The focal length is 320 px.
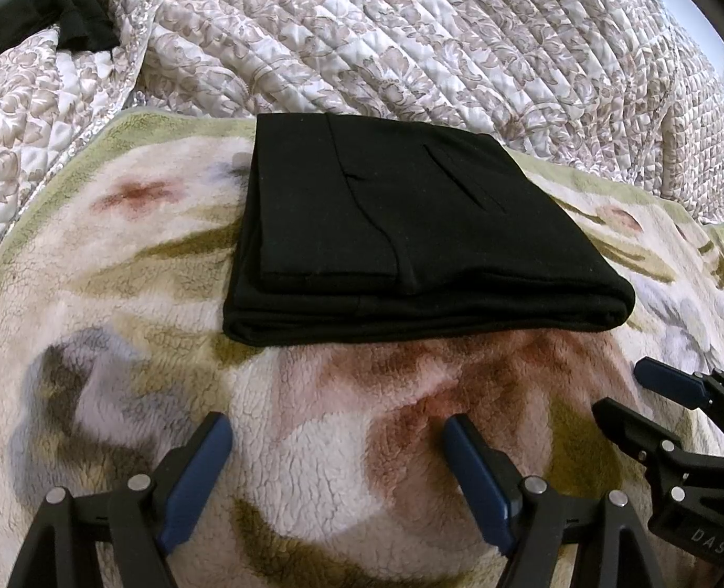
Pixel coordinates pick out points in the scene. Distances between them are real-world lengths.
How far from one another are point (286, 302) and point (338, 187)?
0.070 m

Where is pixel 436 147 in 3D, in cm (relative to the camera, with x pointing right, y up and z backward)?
(5.5, 10.8, -21.5)

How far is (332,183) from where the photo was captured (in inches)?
6.11

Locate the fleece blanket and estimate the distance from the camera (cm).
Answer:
(340, 441), 10.6 cm

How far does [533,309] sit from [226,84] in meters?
0.373

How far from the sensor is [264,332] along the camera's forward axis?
0.408 feet

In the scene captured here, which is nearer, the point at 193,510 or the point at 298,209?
the point at 193,510

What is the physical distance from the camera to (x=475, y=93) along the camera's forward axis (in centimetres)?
33.0

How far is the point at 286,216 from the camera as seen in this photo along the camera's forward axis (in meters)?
0.129

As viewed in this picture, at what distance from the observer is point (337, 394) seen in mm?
120

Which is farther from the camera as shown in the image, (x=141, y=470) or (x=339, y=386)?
(x=339, y=386)

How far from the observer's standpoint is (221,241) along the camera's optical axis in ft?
0.525

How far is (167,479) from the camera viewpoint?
0.199ft

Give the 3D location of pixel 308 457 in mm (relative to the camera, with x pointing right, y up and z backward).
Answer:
(-18, -56, -100)

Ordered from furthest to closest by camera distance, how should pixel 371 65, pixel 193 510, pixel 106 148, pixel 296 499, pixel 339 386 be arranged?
pixel 371 65 > pixel 106 148 > pixel 339 386 > pixel 296 499 > pixel 193 510

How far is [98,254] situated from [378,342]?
15.6 centimetres

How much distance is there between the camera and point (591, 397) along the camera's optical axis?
0.121 m

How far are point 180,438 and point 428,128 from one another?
0.830 feet
